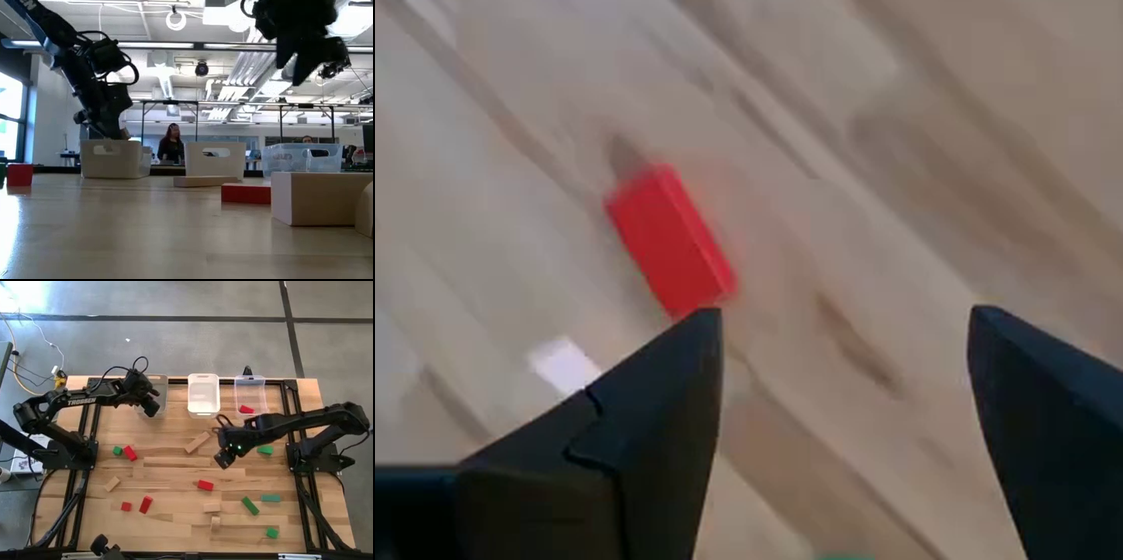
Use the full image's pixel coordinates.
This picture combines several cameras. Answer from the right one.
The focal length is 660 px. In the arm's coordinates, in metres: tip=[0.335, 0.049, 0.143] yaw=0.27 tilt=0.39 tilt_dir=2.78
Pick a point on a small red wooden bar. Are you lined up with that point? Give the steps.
Small red wooden bar: at (669, 241)
Where the gripper would land: (944, 223)
Offset right in the image ≈ -0.110 m
Offset up in the image ≈ -0.011 m
Image right, in the arm's axes = (cos(yaw), sin(yaw)) = (cos(0.27), sin(0.27)) = (0.964, 0.267)
Image up, in the arm's axes = (-sin(yaw), cos(yaw)) = (-0.267, 0.964)
Move = offset right * image right + offset up * image up = -0.110 * (0.964, 0.267) + (-0.011) * (-0.267, 0.964) = (-0.103, -0.040) m
New position = tip + move = (0.335, 0.049) + (-0.103, -0.040) = (0.232, 0.009) m
Length of the move = sqrt((-0.103)^2 + (-0.040)^2) = 0.110 m
Lined up (within 0.02 m)? 0.110 >= 0.02, so no
